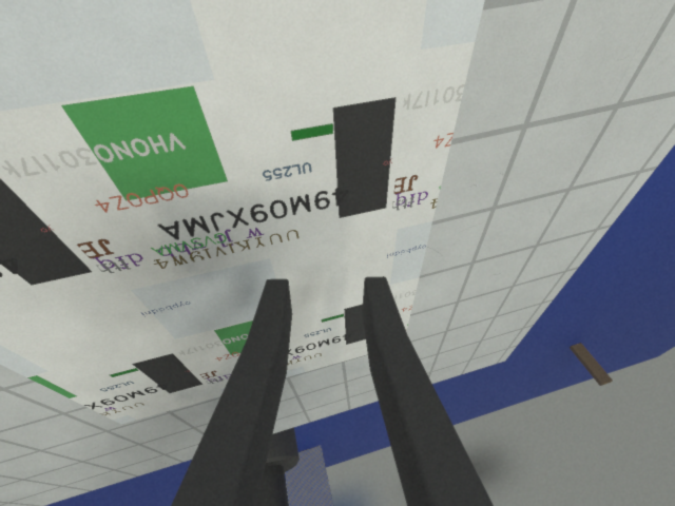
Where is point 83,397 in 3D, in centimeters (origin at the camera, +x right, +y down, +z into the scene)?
(-14.7, 8.4, 18.8)

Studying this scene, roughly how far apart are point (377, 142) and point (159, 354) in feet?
0.520

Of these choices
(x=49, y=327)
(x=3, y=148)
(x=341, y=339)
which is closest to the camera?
(x=3, y=148)

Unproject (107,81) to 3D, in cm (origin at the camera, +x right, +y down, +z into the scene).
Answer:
(-5.9, -4.4, 8.3)

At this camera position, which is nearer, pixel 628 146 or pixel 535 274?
pixel 628 146

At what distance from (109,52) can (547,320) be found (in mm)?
2617

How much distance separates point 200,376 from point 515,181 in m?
0.212

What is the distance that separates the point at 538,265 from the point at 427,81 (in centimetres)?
16.9

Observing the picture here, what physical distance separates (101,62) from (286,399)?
0.258m

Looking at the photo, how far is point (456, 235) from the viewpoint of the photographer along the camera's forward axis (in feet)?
0.560

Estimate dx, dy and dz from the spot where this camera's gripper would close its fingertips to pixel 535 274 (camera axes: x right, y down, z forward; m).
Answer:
(0.143, 0.001, 0.122)

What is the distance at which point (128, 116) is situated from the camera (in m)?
0.090

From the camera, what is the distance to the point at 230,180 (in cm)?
11.2

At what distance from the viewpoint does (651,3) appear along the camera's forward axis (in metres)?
0.107

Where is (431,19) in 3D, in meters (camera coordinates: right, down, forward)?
(0.027, -0.067, 0.093)

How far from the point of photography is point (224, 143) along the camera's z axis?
0.337 ft

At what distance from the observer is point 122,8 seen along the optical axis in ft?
0.243

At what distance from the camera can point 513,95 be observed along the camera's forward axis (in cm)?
11.8

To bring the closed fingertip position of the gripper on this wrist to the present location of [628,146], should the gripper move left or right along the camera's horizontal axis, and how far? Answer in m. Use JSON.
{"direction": "right", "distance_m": 0.143}

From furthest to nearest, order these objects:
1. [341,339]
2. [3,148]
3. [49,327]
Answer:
[341,339] > [49,327] > [3,148]

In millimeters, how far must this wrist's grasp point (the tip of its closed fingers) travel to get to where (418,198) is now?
66

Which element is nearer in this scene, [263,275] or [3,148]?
[3,148]

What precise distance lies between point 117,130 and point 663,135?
231 millimetres

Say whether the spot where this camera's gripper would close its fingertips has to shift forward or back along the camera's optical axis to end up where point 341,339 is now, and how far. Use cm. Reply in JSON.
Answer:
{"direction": "forward", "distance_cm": 11.5}

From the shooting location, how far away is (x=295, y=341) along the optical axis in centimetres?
20.6

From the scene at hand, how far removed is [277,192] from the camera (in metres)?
0.121
